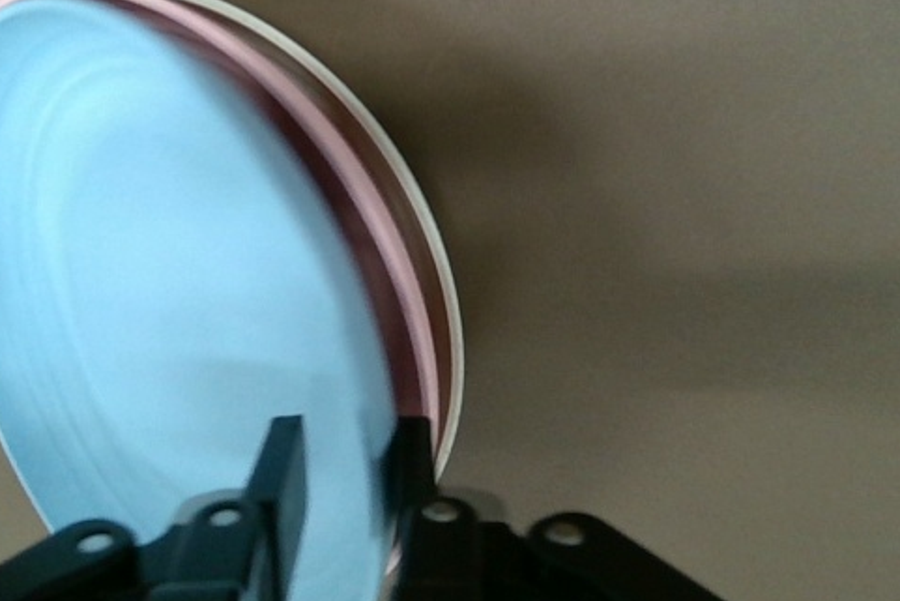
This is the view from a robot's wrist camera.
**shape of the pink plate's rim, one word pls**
round

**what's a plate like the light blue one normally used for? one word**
eating

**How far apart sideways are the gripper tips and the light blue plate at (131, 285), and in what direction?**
Left: 6.5 centimeters.

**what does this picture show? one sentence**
Black gripper fingers are at the edge of a tilted light blue plate, with a pink and an off-white plate behind it, against a plain brownish-grey background.

